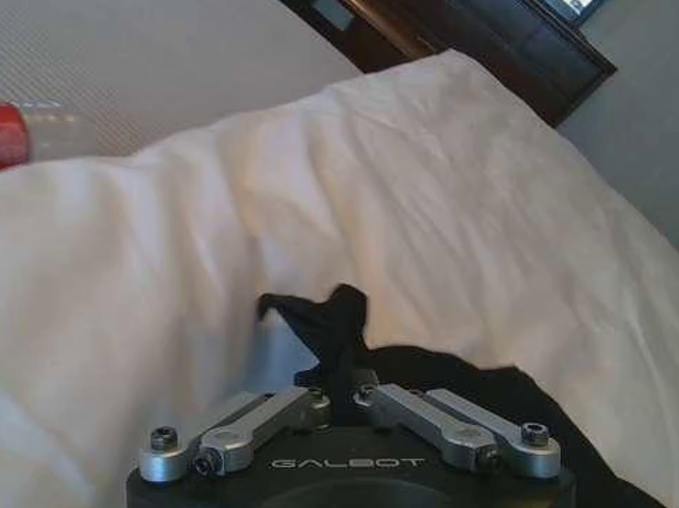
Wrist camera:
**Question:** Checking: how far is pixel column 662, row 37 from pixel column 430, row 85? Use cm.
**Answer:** 271.0 cm

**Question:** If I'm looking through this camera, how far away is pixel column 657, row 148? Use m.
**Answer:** 3.188 m

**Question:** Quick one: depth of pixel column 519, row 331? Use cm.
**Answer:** 42.1 cm

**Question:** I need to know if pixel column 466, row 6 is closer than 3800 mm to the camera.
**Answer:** yes

